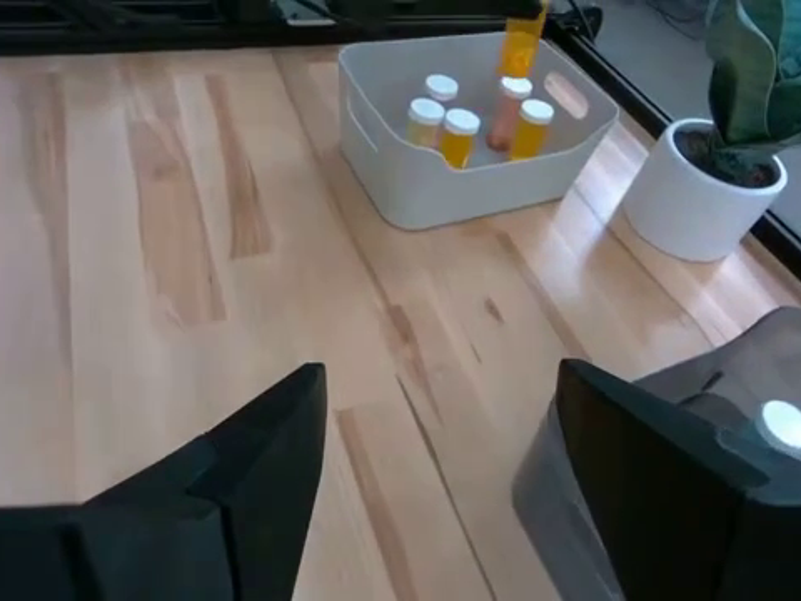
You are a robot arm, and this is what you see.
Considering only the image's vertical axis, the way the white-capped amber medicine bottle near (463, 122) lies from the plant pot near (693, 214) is up.
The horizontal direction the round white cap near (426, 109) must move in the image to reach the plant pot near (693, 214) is right.
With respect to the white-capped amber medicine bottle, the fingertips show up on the left side of the frame.
